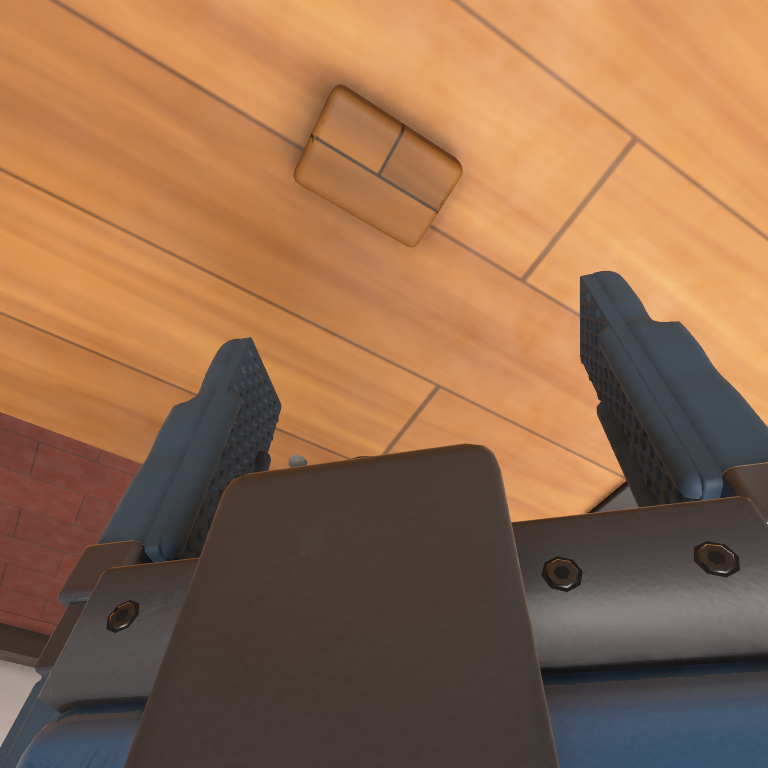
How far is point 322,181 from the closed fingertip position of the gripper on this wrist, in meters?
0.199

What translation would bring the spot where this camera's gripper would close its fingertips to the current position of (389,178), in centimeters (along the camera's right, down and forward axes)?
(-0.6, -11.3, 15.7)

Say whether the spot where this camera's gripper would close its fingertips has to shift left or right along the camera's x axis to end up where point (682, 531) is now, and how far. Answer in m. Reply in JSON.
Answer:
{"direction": "right", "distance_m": 0.028}

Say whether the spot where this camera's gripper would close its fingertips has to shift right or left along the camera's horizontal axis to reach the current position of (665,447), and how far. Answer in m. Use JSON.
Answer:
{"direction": "right", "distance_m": 0.039}

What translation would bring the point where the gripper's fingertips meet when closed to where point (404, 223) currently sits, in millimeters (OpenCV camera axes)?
(3, -90, 173)

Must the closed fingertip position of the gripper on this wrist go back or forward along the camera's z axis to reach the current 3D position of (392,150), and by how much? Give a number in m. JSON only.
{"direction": "forward", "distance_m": 0.148}

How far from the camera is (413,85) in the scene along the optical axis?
1.011 feet

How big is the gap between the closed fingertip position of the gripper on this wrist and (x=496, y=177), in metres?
0.228

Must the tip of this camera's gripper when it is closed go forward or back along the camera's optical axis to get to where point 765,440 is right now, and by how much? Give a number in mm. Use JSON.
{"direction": "back", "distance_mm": 73}

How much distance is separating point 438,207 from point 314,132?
86 millimetres

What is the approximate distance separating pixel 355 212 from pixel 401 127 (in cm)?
5.6

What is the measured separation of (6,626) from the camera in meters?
2.001

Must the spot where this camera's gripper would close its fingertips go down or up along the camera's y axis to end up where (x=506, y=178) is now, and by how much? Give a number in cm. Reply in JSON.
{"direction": "up", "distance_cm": 12.2}

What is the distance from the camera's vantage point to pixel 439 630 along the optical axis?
4.0 cm

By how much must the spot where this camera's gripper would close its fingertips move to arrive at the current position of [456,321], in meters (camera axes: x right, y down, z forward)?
(0.046, -0.037, 0.242)

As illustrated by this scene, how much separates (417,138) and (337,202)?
2.38 inches

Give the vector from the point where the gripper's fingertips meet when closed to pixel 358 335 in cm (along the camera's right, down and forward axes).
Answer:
(-3.0, -2.7, 24.9)

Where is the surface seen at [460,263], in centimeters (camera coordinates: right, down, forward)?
(5.5, -8.6, 37.2)

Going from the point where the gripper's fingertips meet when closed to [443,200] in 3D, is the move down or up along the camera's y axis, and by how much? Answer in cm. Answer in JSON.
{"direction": "up", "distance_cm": 10.3}

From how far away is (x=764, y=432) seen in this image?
0.086 metres
